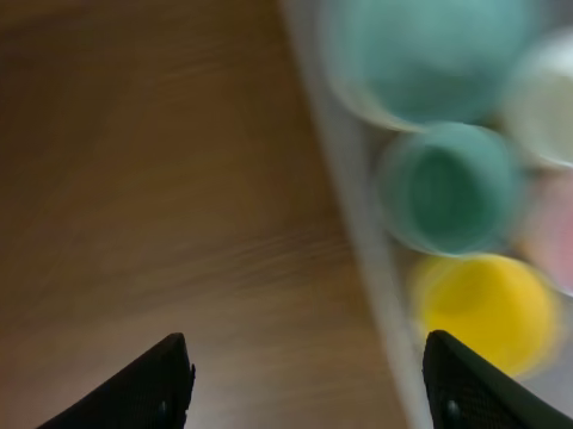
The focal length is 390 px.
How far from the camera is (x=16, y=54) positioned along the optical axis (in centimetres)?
36.2

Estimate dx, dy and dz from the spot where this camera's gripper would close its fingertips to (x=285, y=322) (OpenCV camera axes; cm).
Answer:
(-0.5, 5.8, 23.7)

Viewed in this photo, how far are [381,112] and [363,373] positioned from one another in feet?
0.700

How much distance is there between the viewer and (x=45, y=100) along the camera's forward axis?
36.0 centimetres

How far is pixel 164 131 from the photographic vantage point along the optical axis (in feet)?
1.119

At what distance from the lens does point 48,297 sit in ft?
1.225

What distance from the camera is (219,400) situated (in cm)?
34.9

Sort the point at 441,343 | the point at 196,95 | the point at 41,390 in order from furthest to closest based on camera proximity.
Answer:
the point at 41,390 → the point at 196,95 → the point at 441,343

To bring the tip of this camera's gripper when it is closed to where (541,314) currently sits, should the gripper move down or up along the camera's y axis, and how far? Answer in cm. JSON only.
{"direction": "down", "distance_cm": 2.6}

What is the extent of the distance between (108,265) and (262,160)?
17.1 cm

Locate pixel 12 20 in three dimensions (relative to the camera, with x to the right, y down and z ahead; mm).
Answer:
(-244, -173, 360)

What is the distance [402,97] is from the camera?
0.261 metres

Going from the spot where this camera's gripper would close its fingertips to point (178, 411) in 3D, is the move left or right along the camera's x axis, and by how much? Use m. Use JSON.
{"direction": "left", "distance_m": 0.030}

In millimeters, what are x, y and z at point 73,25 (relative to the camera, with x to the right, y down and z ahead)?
(-186, -166, 350)

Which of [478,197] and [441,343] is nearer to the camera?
[441,343]

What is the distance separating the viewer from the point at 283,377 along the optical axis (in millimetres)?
336

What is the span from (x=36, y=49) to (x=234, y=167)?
211 millimetres

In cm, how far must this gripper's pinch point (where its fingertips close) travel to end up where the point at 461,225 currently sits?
18.4

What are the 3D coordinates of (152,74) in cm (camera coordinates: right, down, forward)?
(-11.4, -12.0, 33.9)

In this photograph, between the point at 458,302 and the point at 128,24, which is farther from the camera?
the point at 128,24

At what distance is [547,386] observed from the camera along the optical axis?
296mm

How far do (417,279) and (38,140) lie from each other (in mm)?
356

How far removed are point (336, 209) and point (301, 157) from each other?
0.167ft

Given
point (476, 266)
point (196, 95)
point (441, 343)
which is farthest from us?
point (196, 95)

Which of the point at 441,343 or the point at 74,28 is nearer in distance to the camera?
the point at 441,343

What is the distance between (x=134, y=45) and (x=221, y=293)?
0.743 ft

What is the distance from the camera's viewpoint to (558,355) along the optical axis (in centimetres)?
29.3
